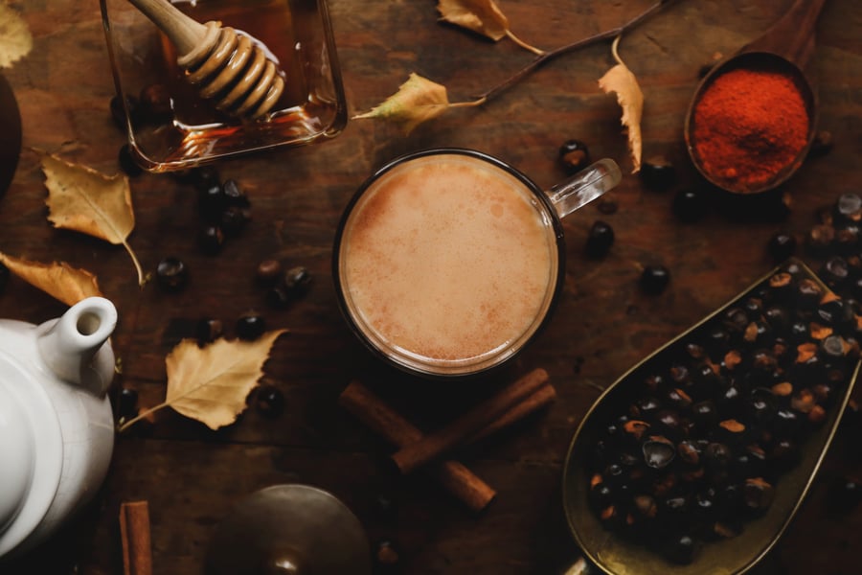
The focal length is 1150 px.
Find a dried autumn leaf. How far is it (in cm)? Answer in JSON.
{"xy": [626, 103], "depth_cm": 48.4}
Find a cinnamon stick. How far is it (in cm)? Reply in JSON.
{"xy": [468, 422], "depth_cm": 48.8}
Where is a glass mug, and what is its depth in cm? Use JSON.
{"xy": [456, 258], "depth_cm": 45.3}
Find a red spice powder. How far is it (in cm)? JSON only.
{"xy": [749, 127], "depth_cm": 47.6}
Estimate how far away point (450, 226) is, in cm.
45.4
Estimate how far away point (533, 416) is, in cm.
49.7
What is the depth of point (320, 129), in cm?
48.2
